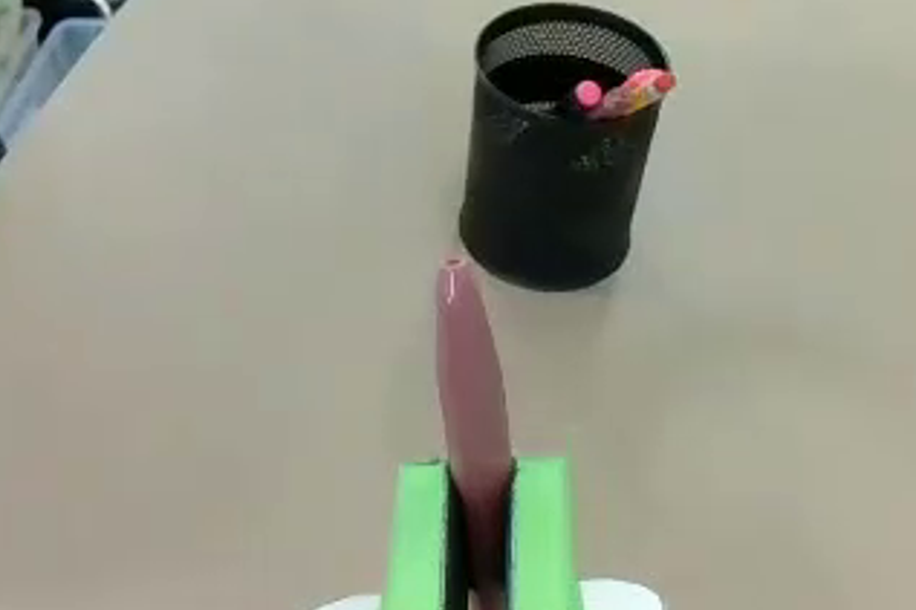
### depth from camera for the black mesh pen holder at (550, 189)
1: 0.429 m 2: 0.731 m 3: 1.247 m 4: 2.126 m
1

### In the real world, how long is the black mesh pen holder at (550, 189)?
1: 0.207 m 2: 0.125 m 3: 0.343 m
2

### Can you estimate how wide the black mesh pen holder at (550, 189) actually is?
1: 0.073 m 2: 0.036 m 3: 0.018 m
1

